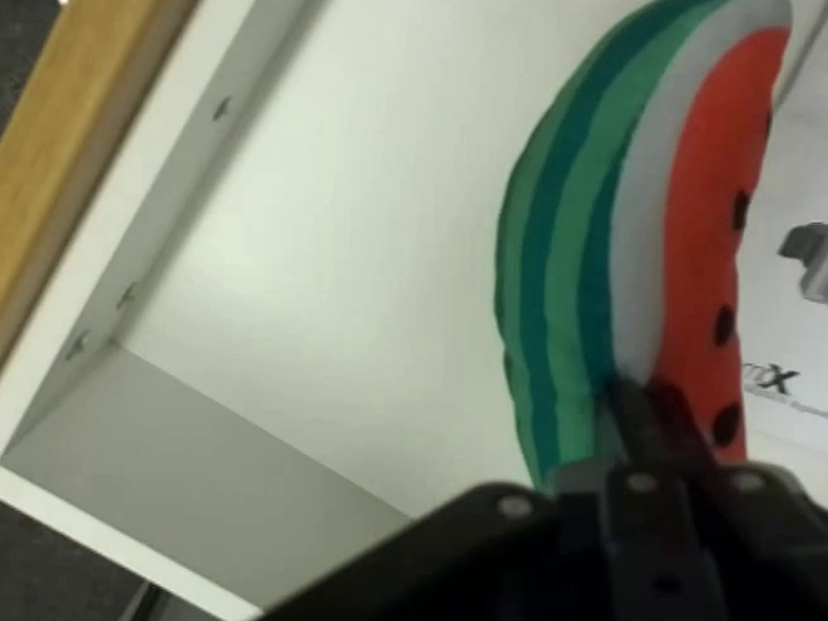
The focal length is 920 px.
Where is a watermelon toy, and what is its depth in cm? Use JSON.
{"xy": [633, 182], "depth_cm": 15.8}
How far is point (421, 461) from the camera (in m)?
0.413
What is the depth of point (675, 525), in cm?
11.6
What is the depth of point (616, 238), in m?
0.159
